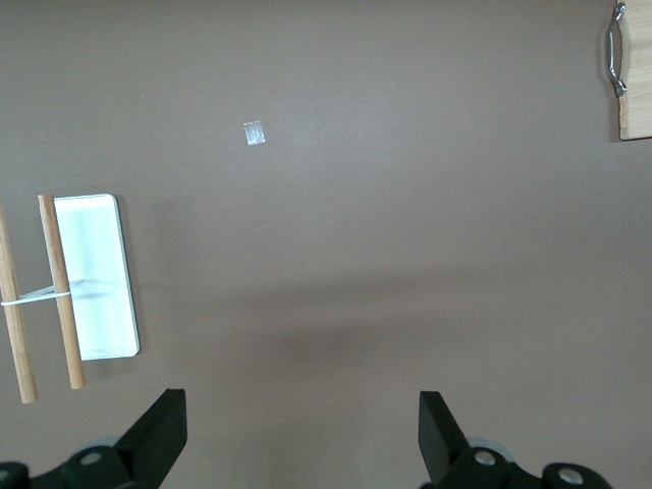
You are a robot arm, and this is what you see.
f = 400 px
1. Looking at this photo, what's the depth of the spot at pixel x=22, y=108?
Roughly 54.5 cm
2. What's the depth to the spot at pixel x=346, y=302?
Roughly 58.1 cm
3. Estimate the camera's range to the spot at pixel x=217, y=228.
Roughly 56.7 cm
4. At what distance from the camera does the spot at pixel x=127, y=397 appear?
Roughly 60.2 cm
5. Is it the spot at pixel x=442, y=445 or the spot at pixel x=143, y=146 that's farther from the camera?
The spot at pixel x=143, y=146
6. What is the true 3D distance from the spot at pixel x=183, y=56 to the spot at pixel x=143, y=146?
Roughly 13.5 cm
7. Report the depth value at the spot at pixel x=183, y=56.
Roughly 53.6 cm
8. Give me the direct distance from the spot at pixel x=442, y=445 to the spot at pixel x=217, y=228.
Roughly 49.8 cm
